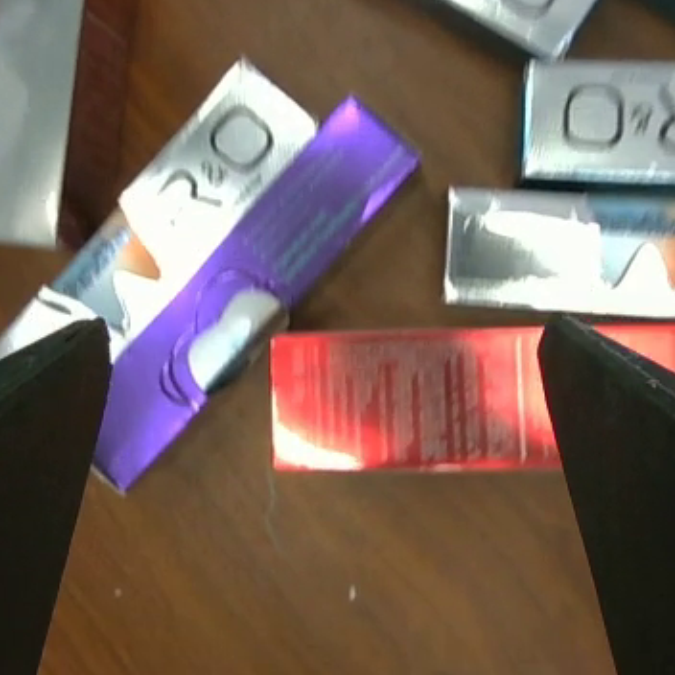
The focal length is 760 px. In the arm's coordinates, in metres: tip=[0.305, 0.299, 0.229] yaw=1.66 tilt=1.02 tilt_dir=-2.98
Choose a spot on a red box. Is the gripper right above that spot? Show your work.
Red box: at (397, 397)
Where the gripper would land: (369, 341)
Offset right in the image ≈ 0.011 m
Offset up in the image ≈ -0.023 m
Image right, in the arm's axes = (cos(yaw), sin(yaw)) = (cos(1.66), sin(1.66)) = (-0.089, 0.996)
Image up, in the arm's axes = (-sin(yaw), cos(yaw)) = (-0.996, -0.089)
Move = offset right * image right + offset up * image up = 0.011 * (-0.089, 0.996) + (-0.023) * (-0.996, -0.089) = (0.022, 0.013) m
Goal = tip + move = (0.305, 0.299) + (0.022, 0.013) = (0.327, 0.312) m
Distance to move = sqrt(0.022^2 + 0.013^2) = 0.026 m
Lined up (within 0.02 m)? 0.026 >= 0.02, so no
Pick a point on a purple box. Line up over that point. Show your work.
Purple box: at (213, 326)
Where the gripper would land: (369, 341)
Offset right in the image ≈ -0.064 m
Offset up in the image ≈ 0.006 m
Image right, in the arm's axes = (cos(yaw), sin(yaw)) = (cos(1.66), sin(1.66)) = (-0.089, 0.996)
Image up, in the arm's axes = (-sin(yaw), cos(yaw)) = (-0.996, -0.089)
Move = offset right * image right + offset up * image up = -0.064 * (-0.089, 0.996) + 0.006 * (-0.996, -0.089) = (0.000, -0.064) m
Goal = tip + move = (0.305, 0.299) + (0.000, -0.064) = (0.305, 0.235) m
Distance to move = sqrt(0.000^2 + (-0.064)^2) = 0.064 m
Lined up before the move (within 0.02 m)? 0.064 >= 0.02, so no
